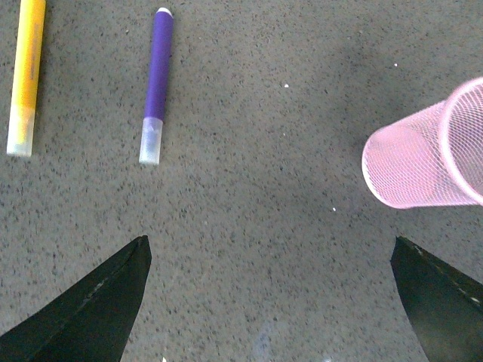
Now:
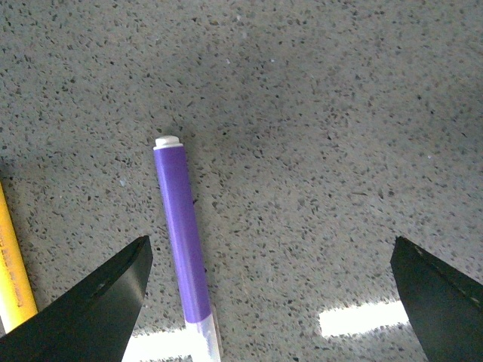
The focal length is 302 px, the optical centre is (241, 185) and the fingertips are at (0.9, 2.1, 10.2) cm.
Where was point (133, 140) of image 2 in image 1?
[142, 11]
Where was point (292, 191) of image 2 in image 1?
[230, 67]
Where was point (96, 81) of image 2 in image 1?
out of view
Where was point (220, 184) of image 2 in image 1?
[188, 51]
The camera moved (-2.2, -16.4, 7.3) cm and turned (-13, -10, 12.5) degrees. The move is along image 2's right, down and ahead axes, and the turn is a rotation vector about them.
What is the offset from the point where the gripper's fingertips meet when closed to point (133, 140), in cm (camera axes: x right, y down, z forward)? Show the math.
Same point in image 1: (142, 11)
Lens distortion: small
With the camera's turn undone = (142, 11) rotated by (13, 10, -12.5) degrees = (140, -57)
Disparity in y = -57 - 140 = -197 px
Pixels from centre = -57 - 185 = -242 px
Depth = (focal length × move down - pixels from centre × move ahead) / disparity = (302 × (-16.4) - (-242) × 7.3) / (-197) = (-4952.8 - (-1766.6)) / (-197) = -3186.2 / (-197) = 16.2 cm
Right of the camera = (x - centre x) × depth / focal length = (133 - 241) × 16.2 / 302 = -5.8 cm
Down from the camera = (y - centre y) × depth / focal length = (140 - 185) × 16.2 / 302 = -2.4 cm
From the fingertips = (right, down, depth) - fingertips = (-5.8, -2.4, 16.2) - (0.9, 2.1, 10.2) = (-6.7, -4.5, 6.0) cm
Would closing now pinch that exact spot? no
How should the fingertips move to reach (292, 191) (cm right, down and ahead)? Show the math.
Same point in image 1: (230, 67)
Lens distortion: small
With the camera's turn undone = (230, 67) rotated by (13, 10, -12.5) degrees = (248, -21)
Disparity in y = -21 - 191 = -212 px
Pixels from centre = -21 - 185 = -206 px
Depth = (focal length × move down - pixels from centre × move ahead) / disparity = (302 × (-16.4) - (-206) × 7.3) / (-212) = (-4952.8 - (-1503.8)) / (-212) = -3449 / (-212) = 16.3 cm
Right of the camera = (x - centre x) × depth / focal length = (292 - 241) × 16.3 / 302 = 2.8 cm
Down from the camera = (y - centre y) × depth / focal length = (191 - 185) × 16.3 / 302 = 0.3 cm
From the fingertips = (right, down, depth) - fingertips = (2.8, 0.3, 16.3) - (0.9, 2.1, 10.2) = (1.9, -1.8, 6.1) cm
Would closing now pinch that exact spot? no
